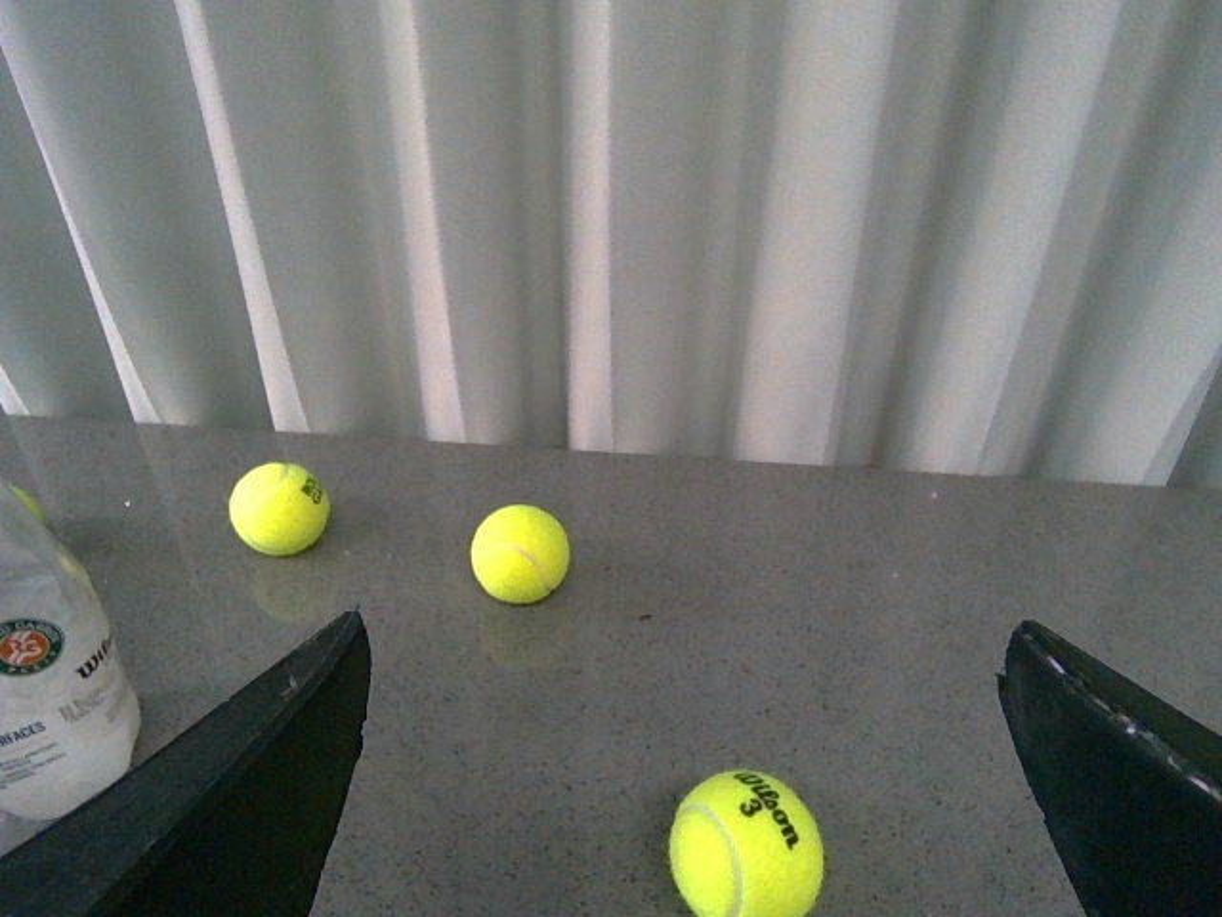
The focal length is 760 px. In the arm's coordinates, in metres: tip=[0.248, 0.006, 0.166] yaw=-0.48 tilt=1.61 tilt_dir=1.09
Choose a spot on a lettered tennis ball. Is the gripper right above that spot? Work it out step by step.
Lettered tennis ball: pixel (745, 835)
Going straight down, the gripper lands: below the picture
Offset right in the picture ≈ 0.042 m
Offset up in the picture ≈ 0.125 m
Picture right, in the arm's axes = (cos(yaw), sin(yaw)) = (cos(-0.48), sin(-0.48)) = (0.887, -0.462)
Picture up, in the arm's axes = (-sin(yaw), cos(yaw)) = (0.462, 0.887)
Move = offset right × picture right + offset up × picture up = 0.042 × (0.887, -0.462) + 0.125 × (0.462, 0.887) = (0.095, 0.091) m
New position = tip + move = (0.248, 0.006) + (0.095, 0.091) = (0.343, 0.097) m
Distance to move = √(0.095² + 0.091²) = 0.132 m
Lined up (within 0.02 m)? 0.132 ≥ 0.02, so no
